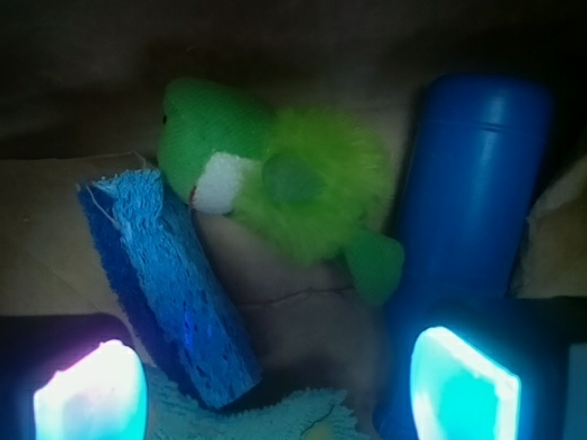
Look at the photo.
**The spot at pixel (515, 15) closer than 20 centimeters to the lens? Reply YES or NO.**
YES

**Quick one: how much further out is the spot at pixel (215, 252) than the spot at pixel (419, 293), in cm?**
2.4 centimeters

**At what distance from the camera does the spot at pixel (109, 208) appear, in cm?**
8.7 centimeters

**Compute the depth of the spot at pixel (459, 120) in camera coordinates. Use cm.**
9.6 centimeters

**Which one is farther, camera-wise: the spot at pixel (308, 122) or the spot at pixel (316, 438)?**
the spot at pixel (316, 438)

